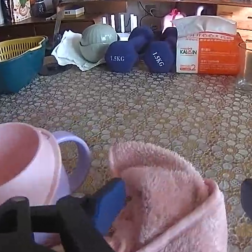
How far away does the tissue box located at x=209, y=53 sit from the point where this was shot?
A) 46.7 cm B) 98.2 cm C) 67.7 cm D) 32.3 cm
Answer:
A)
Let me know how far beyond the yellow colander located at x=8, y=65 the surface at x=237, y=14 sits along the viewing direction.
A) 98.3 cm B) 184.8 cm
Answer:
A)
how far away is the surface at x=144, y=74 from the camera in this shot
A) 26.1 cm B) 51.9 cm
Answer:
B)
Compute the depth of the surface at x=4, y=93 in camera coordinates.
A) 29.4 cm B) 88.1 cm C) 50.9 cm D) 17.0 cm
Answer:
C)
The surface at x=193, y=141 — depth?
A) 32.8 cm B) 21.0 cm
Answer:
A)
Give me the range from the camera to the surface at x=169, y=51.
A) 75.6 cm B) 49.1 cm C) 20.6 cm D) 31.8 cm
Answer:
B)
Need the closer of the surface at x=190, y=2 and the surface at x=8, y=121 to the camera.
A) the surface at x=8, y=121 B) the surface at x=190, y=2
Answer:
A)
